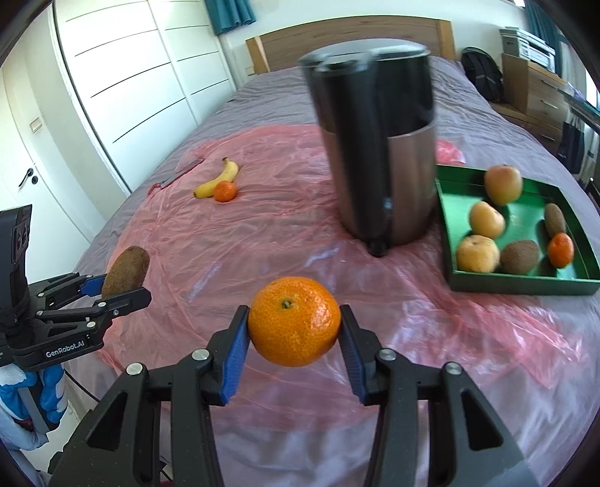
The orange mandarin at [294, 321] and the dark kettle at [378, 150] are 12 cm apart.
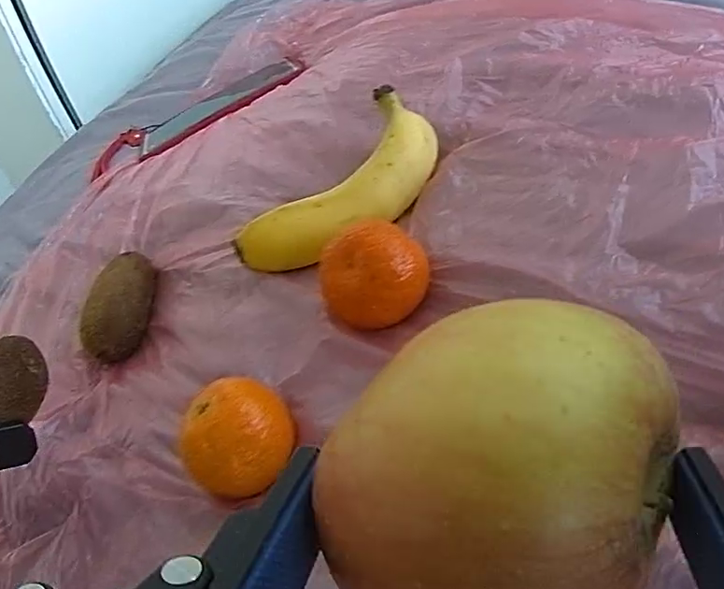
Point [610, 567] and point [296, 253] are 22 cm apart.
